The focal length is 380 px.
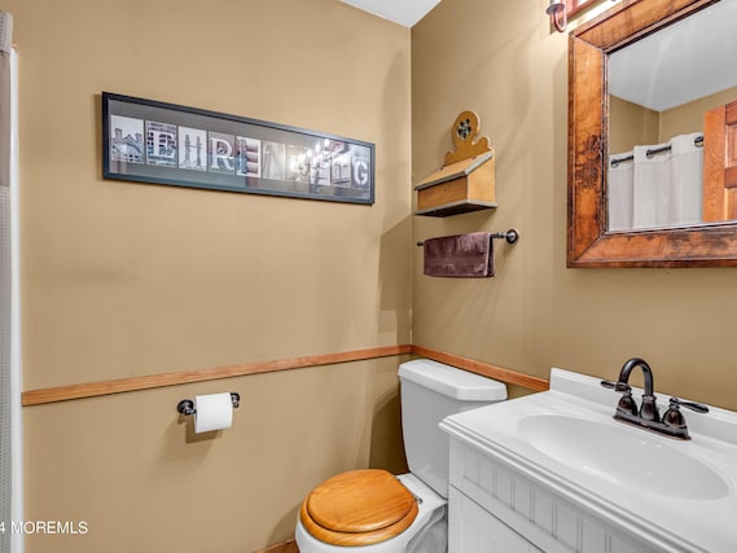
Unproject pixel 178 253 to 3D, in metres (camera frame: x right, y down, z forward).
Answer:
(-0.71, -0.09, 1.44)

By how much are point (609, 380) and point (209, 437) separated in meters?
1.42

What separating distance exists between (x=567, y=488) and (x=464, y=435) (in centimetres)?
28

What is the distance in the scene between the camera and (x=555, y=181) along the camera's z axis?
1275mm

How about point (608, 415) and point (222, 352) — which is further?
point (222, 352)

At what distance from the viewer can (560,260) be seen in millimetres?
1264

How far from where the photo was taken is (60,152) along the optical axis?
127 cm

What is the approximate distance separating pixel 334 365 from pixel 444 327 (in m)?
0.54

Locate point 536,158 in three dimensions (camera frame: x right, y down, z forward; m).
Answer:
(0.59, -0.41, 1.33)

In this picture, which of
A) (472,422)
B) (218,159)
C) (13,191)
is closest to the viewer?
(472,422)

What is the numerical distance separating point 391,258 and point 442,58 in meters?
0.94

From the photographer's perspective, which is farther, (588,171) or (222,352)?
(222,352)

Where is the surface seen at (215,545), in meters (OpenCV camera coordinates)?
(-0.60, 1.05, 1.51)

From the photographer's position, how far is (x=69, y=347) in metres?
1.28

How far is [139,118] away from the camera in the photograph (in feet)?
4.46

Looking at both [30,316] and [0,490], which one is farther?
[30,316]

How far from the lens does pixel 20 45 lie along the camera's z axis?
1214 mm

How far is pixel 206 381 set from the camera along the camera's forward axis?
1.49m

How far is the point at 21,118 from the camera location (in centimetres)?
122

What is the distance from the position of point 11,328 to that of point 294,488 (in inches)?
46.7

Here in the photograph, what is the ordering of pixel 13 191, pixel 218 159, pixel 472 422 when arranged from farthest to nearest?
pixel 218 159 → pixel 13 191 → pixel 472 422

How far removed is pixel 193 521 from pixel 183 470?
0.67ft

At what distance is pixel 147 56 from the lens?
4.53 ft
